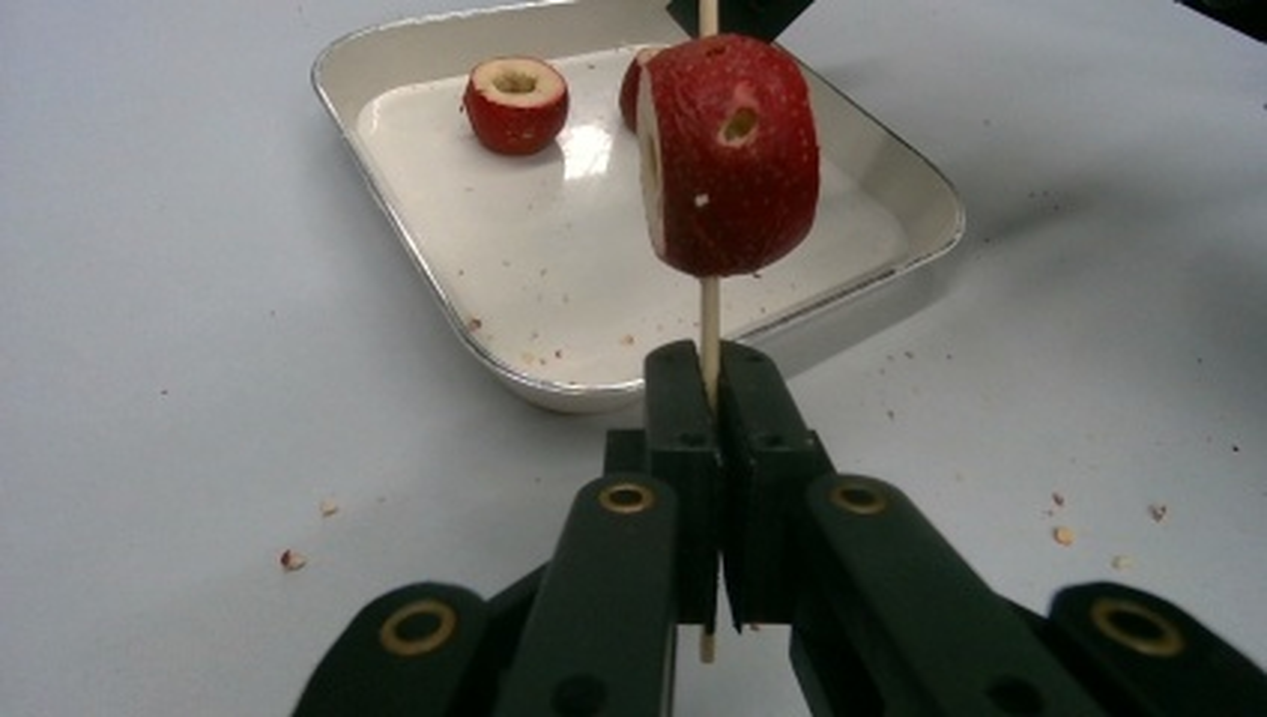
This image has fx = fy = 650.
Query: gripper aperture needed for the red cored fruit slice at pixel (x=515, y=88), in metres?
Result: 0.028 metres
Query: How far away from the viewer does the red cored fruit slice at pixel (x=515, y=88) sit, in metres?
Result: 0.192 metres
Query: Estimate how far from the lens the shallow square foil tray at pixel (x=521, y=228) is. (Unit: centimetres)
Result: 17.5 centimetres
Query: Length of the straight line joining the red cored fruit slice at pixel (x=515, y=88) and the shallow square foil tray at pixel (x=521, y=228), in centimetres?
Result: 4.9 centimetres
